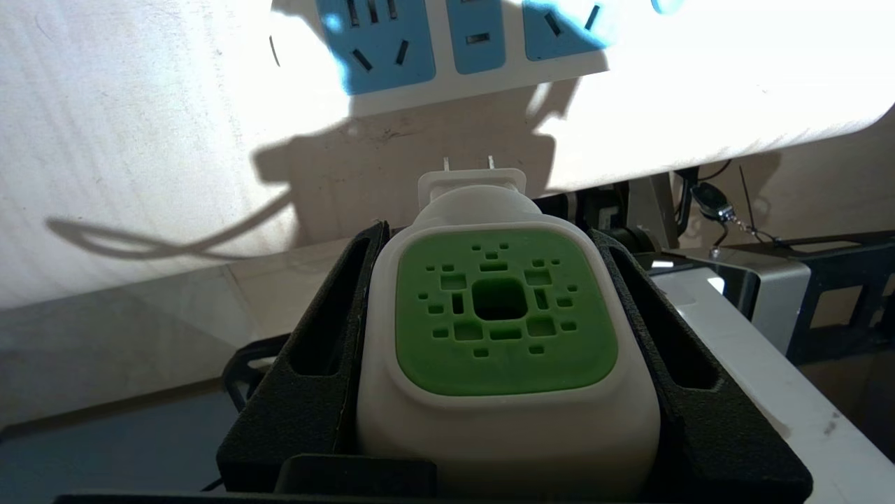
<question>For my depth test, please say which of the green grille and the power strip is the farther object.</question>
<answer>The power strip.</answer>
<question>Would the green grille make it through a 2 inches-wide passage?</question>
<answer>Yes.</answer>
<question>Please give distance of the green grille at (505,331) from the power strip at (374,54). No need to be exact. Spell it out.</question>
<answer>Five inches.</answer>
